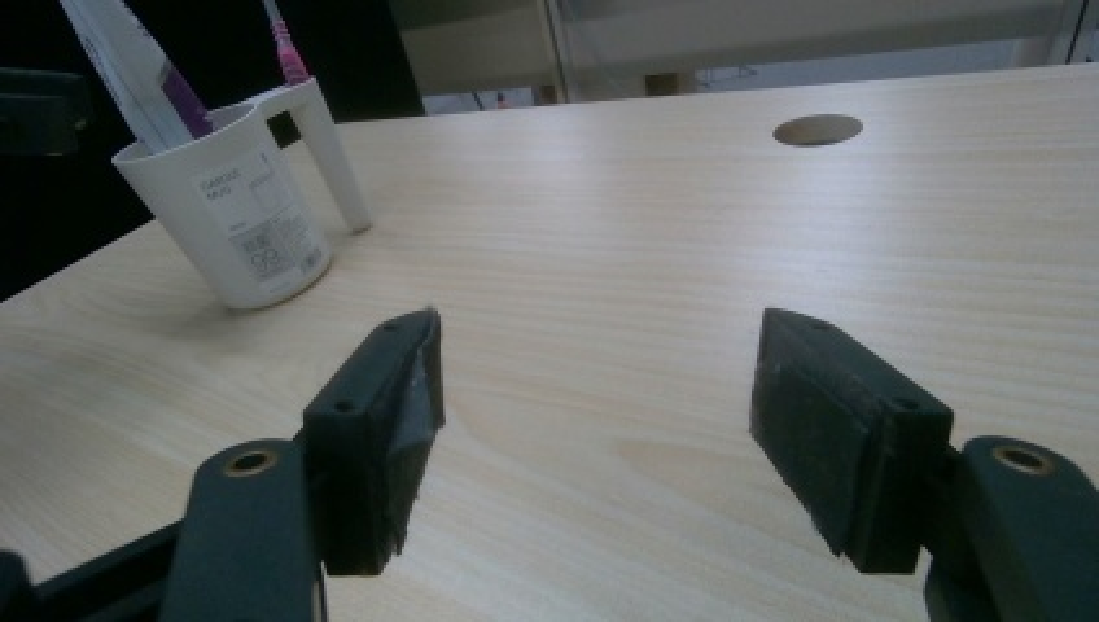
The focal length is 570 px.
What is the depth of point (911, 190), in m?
0.259
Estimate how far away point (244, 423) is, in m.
0.244
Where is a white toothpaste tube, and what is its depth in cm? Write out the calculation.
Position in the image: (161, 110)
Edge pixels: (106, 86), (162, 49)
Size in pixels = √((162 − 106)² + (86 − 49)²) = 67 px
Actual size ≈ 3.2 cm
Distance from the camera = focal length × actual size ÷ size in pixels = 570 × 3.2 ÷ 67 = 27.2 cm
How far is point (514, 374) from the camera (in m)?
0.226
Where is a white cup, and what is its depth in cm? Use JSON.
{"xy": [216, 187], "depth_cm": 28.1}
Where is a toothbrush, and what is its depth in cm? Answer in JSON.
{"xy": [296, 73], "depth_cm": 32.7}
